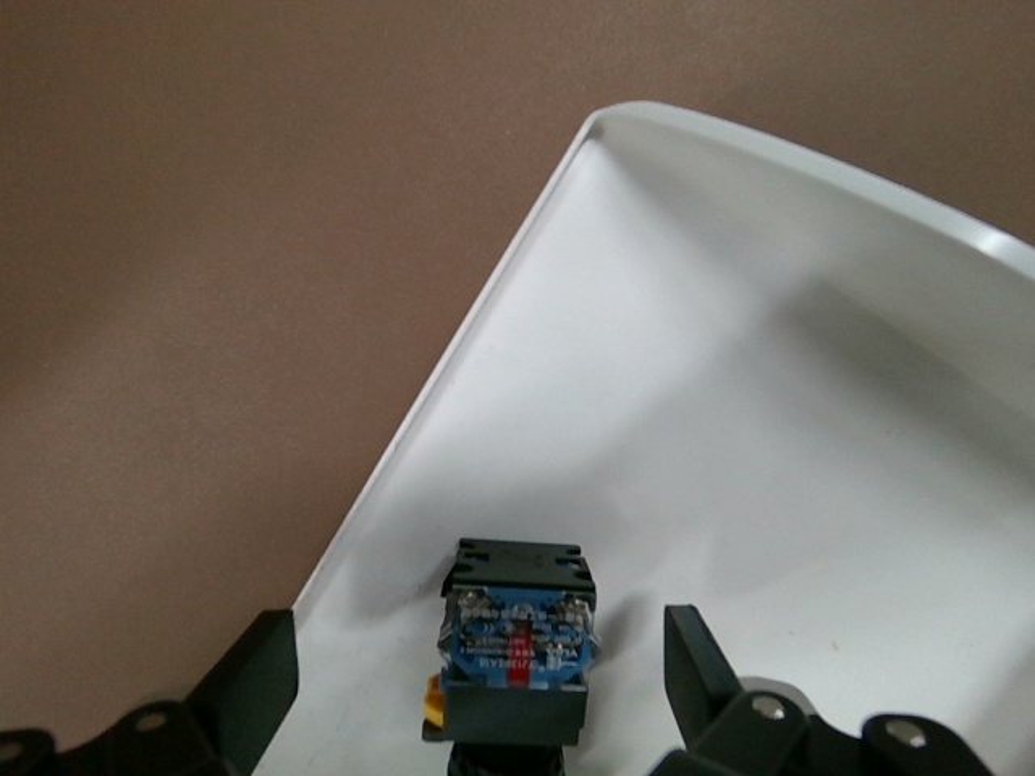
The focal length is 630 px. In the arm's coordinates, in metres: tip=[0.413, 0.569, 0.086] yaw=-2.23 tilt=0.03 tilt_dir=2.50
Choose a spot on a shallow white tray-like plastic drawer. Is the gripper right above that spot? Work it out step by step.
Shallow white tray-like plastic drawer: pixel (738, 371)
Going straight down, the gripper lands at: (480, 618)
Error right in the image: about 0.067 m
Error up in the image: about 0.063 m
Image right, in the arm's axes = (cos(yaw), sin(yaw)) = (cos(-2.23), sin(-2.23)) = (-0.612, -0.790)
Image up, in the arm's axes = (-sin(yaw), cos(yaw)) = (0.790, -0.612)
Move = error right * image right + error up * image up = 0.067 * (-0.612, -0.790) + 0.063 * (0.790, -0.612) = (0.009, -0.091) m
Goal = tip + move = (0.413, 0.569) + (0.009, -0.091) = (0.422, 0.478) m
Distance to move = sqrt(0.009^2 + (-0.091)^2) = 0.091 m
Lined up (within 0.02 m)? 0.091 >= 0.02, so no
